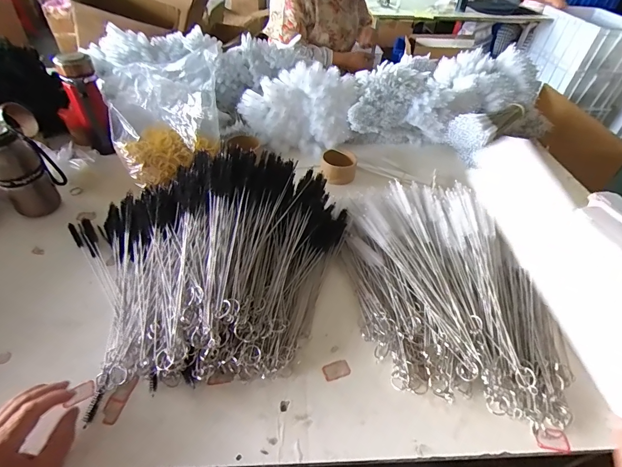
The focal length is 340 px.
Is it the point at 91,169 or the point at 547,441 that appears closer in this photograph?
the point at 547,441

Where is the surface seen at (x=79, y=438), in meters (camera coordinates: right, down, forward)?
(-0.269, 0.238, 0.399)

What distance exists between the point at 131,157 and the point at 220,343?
443mm

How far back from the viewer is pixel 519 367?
44.7cm

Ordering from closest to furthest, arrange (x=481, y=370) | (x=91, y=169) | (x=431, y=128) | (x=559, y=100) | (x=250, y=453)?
(x=250, y=453) < (x=481, y=370) < (x=91, y=169) < (x=431, y=128) < (x=559, y=100)

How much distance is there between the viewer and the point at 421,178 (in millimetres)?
780

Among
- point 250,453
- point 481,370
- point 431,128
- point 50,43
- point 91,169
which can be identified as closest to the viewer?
point 250,453

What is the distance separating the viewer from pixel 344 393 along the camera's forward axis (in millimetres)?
453

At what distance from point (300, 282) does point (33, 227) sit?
0.568 m

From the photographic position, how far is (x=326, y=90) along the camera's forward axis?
2.514ft

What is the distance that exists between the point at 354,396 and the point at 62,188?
0.676 m

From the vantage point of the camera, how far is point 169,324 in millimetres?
446

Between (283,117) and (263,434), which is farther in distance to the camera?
(283,117)

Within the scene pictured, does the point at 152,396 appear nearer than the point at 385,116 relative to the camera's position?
Yes

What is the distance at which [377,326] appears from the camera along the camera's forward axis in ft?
1.656

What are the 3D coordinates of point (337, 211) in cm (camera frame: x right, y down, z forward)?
(5.2, -4.2, 66.0)

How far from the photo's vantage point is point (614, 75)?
73.91 inches

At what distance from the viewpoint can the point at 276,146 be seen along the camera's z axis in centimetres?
82.9

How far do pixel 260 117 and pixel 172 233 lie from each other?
1.270 feet

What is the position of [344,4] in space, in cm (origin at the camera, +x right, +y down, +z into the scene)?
(11.2, -76.1, 114.2)

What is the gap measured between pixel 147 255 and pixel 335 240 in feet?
0.992

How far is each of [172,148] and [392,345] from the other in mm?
563

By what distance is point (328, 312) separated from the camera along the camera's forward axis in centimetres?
53.3
